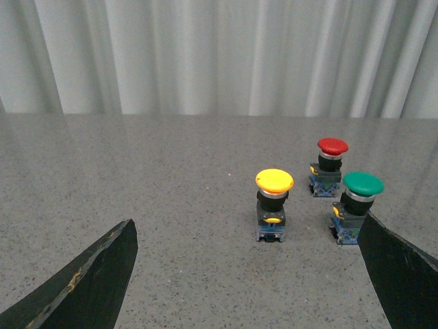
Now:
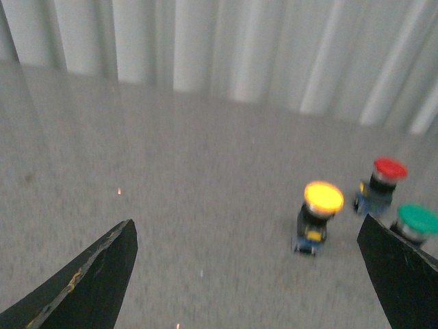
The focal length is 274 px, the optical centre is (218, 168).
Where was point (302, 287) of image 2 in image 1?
[271, 273]
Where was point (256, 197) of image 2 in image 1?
[216, 198]
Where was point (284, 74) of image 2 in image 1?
[227, 81]
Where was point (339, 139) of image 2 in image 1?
[289, 133]
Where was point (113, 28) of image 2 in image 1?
[49, 60]
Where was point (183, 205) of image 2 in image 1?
[143, 219]
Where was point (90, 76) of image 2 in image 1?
[32, 112]
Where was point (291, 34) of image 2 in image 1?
[227, 43]
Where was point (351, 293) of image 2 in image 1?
[318, 268]
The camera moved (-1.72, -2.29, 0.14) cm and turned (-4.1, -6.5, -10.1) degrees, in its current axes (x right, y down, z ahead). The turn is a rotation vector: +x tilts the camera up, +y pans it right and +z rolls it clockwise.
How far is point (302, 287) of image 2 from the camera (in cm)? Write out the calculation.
In image 1: (271, 273)
Lens distortion: small
Corrected for the turn = (271, 273) rotated by (4.1, 6.5, 10.1) degrees = (284, 264)
Disparity in y = 264 - 287 = -23 px
Pixels from centre = 264 - 168 = 96 px
Depth = (focal length * move down - pixels from centre * move ahead) / disparity = (274 * (-2.29) - 96 * 0.14) / (-23) = (-627.46 - 13.44) / (-23) = -640.9 / (-23) = 27.9 cm
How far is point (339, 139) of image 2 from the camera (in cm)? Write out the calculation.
In image 1: (289, 133)
Lens distortion: small
Corrected for the turn = (289, 133) rotated by (4.1, 6.5, 10.1) degrees = (331, 128)
Disparity in y = 128 - 139 = -11 px
Pixels from centre = 128 - 168 = -40 px
Depth = (focal length * move down - pixels from centre * move ahead) / disparity = (274 * (-2.29) - (-40) * 0.14) / (-11) = (-627.46 - (-5.6)) / (-11) = -621.86 / (-11) = 56.5 cm
